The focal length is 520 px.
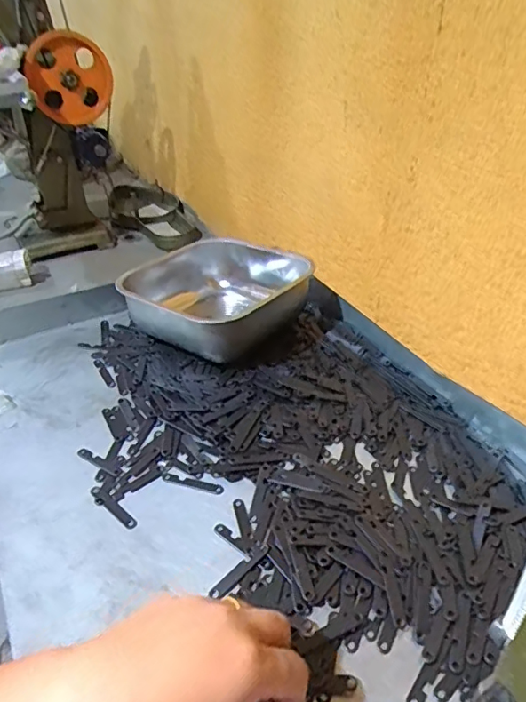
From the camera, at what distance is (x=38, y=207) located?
2481 millimetres

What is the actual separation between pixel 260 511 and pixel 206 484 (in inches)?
2.08

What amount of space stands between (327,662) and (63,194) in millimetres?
2486

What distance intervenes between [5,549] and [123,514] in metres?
0.083

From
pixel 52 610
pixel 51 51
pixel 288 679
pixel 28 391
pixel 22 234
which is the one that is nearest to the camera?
pixel 288 679

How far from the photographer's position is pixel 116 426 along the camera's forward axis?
1.578 ft

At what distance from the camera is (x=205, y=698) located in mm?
222

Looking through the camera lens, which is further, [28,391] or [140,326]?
[140,326]

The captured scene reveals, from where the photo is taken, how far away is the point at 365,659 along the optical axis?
0.317 metres

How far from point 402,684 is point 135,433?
0.935 ft

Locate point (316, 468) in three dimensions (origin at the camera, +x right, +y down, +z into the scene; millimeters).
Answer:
(44, 97, 430)

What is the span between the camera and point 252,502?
15.98 inches

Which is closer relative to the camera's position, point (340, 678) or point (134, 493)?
point (340, 678)

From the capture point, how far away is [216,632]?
243 mm

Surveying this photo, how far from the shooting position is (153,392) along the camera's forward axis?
51.9cm

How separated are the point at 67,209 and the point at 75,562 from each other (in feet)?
7.969

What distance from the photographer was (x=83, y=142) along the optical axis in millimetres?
2473

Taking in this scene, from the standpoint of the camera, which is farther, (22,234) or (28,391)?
(22,234)

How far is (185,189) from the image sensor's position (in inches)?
107.38

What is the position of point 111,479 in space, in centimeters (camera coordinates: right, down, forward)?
(-12.4, 10.5, 42.9)

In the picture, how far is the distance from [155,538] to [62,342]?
29.0 cm

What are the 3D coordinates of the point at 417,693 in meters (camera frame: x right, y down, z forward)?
(0.089, 0.197, 0.302)

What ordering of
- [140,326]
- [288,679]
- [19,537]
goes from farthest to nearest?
[140,326] > [19,537] > [288,679]
